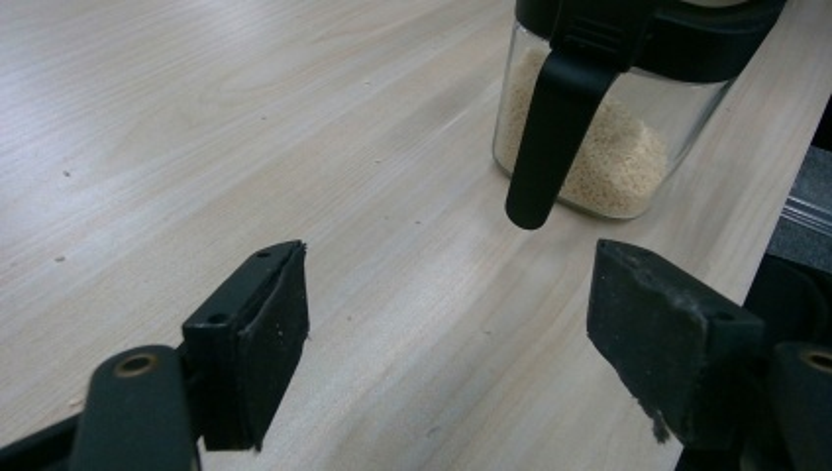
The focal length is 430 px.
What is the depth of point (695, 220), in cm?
18.0
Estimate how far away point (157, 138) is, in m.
0.209
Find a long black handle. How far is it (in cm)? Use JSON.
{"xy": [575, 79], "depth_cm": 11.6}
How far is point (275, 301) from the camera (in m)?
0.078
